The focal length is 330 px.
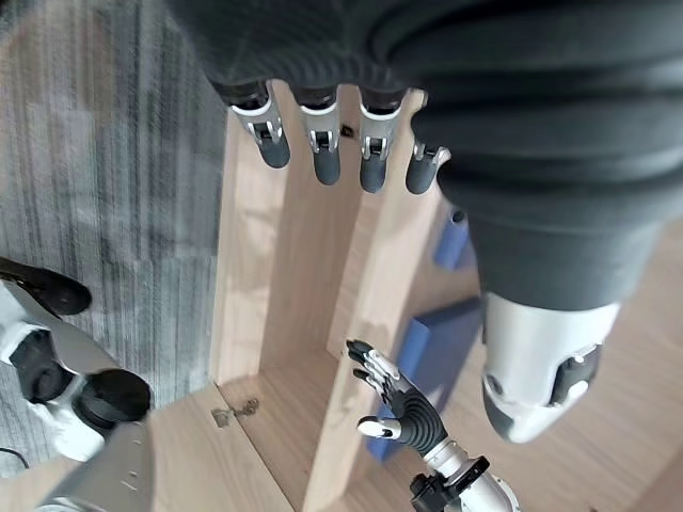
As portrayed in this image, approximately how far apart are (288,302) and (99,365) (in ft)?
1.659

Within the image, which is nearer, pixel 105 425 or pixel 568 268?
pixel 568 268

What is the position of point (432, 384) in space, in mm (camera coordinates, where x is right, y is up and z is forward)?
(166, -217, 662)

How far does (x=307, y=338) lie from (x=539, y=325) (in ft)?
3.142

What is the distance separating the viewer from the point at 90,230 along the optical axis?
596 mm

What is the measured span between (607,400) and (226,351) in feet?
2.570

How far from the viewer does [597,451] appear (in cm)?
58.4

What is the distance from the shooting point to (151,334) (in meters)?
0.750

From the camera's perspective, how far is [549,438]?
2.090 feet

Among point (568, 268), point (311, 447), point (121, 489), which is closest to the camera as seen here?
point (568, 268)

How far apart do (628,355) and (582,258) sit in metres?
0.640

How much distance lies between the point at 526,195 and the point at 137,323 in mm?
826

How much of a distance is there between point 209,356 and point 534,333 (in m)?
0.920

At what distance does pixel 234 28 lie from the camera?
0.072m

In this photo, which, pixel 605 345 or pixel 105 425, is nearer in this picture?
pixel 105 425

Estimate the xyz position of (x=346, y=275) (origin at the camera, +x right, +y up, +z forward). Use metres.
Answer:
(-0.007, -0.002, 0.965)

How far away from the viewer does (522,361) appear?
82 mm

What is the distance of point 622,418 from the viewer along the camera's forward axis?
553mm

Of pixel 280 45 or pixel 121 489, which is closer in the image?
pixel 280 45

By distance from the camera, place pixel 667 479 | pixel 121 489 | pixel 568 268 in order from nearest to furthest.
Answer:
pixel 568 268, pixel 121 489, pixel 667 479

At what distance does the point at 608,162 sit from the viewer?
5.1 cm

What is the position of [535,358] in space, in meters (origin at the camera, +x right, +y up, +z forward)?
(0.044, -0.020, 0.079)

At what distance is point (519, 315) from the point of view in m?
0.074
